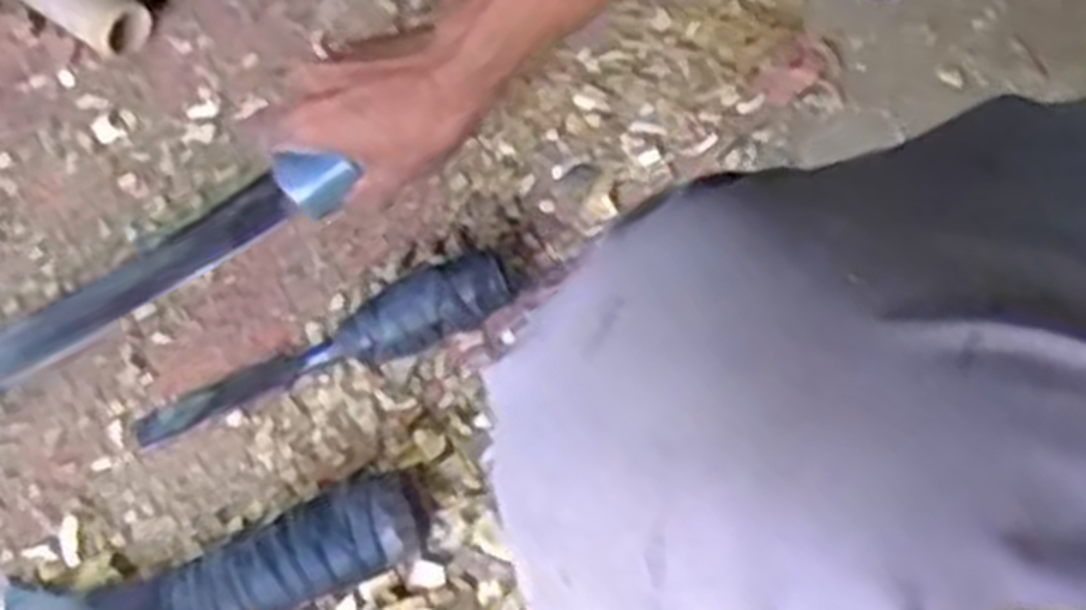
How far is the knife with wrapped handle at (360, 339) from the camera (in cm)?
68.8
